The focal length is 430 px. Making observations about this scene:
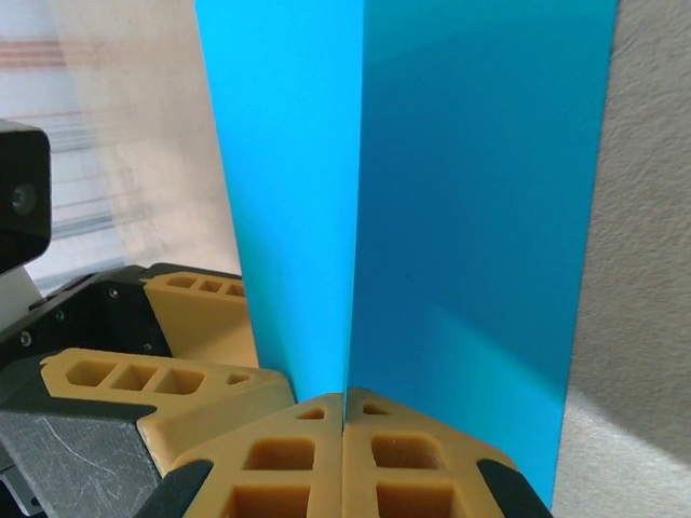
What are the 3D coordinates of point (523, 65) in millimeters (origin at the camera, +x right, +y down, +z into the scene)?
(29, -30, 67)

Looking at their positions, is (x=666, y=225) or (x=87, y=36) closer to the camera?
(x=666, y=225)

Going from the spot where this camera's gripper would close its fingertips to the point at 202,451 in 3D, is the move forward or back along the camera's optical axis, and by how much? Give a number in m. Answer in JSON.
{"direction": "back", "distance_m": 0.027}

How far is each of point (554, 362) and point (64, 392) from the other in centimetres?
11.1

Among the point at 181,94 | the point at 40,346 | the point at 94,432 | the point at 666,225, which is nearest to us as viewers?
the point at 666,225

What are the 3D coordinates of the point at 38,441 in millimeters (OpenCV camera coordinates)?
(-69, 42, 95)

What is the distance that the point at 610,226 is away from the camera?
0.229 ft

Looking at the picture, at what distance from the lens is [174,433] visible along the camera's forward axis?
0.096 meters

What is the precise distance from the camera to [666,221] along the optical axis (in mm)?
63

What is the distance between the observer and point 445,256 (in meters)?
0.083

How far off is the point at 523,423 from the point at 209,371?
0.260ft

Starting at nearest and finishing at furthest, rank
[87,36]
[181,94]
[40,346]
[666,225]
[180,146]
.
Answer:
1. [666,225]
2. [40,346]
3. [181,94]
4. [180,146]
5. [87,36]

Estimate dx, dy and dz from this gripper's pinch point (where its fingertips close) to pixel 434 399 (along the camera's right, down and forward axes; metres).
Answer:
(0.020, -0.001, 0.003)

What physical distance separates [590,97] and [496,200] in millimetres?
21

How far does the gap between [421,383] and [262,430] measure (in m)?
0.039

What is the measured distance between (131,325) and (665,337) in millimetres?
166

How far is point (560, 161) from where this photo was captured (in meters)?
0.070

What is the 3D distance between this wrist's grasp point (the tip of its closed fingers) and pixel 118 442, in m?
0.052

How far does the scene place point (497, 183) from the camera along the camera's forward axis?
0.246ft

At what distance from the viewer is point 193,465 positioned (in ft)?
0.204

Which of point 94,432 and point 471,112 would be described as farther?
point 94,432

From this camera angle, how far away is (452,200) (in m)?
0.079

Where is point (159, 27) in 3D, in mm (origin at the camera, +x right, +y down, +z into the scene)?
(-93, -116, 213)

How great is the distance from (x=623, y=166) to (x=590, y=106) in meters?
0.011

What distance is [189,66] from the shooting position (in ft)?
0.641

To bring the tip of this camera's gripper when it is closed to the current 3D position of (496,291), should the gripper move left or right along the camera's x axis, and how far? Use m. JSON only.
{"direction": "right", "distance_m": 0.029}

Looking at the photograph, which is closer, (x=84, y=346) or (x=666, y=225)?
(x=666, y=225)
